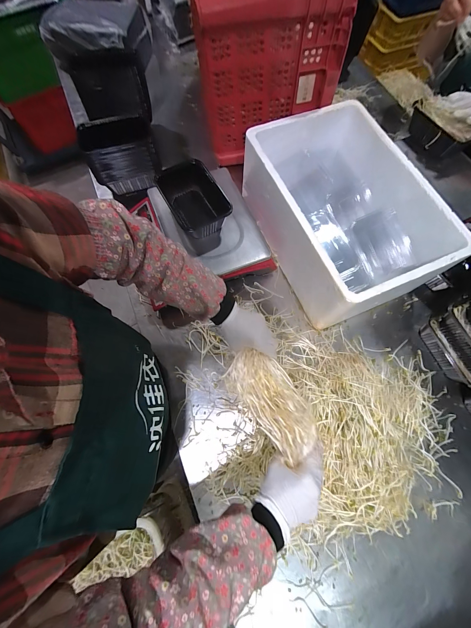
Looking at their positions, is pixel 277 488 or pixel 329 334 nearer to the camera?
pixel 277 488

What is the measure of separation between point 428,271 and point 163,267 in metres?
0.490

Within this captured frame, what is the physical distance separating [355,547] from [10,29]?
7.329 feet

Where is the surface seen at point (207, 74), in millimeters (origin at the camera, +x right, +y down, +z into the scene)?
(-68, -573, 603)

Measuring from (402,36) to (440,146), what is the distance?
152.0 cm

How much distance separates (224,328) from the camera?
1.539 feet

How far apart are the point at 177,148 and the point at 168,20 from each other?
1.844ft

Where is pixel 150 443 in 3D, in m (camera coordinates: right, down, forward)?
(-0.117, 0.179, 0.349)

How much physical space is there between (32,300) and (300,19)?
0.737 metres

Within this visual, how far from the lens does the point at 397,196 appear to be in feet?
1.998

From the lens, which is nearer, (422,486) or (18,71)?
(422,486)

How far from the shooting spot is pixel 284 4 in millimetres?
493

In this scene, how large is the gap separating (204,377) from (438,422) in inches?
21.53

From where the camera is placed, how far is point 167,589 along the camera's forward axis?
0.284m

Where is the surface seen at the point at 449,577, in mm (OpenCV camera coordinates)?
(412, 507, 486)

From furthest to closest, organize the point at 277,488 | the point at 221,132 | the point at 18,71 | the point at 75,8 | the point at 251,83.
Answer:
the point at 18,71, the point at 75,8, the point at 221,132, the point at 251,83, the point at 277,488

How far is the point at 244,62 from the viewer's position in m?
0.571

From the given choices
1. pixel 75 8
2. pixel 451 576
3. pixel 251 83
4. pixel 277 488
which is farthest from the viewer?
pixel 75 8

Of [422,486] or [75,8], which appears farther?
[75,8]

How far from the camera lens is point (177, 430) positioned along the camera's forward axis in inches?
22.11

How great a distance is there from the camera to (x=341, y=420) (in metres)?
0.525

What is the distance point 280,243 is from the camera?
657mm

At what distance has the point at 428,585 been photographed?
48.4 centimetres
